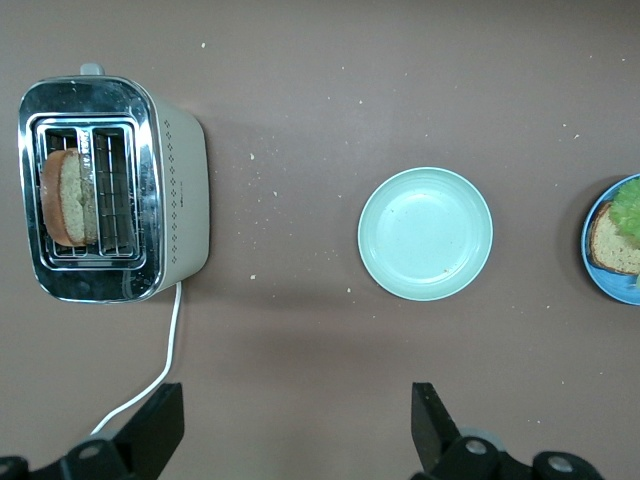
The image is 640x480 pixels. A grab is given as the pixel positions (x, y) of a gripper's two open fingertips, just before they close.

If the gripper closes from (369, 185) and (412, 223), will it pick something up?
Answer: Yes

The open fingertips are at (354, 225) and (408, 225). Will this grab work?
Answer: Yes

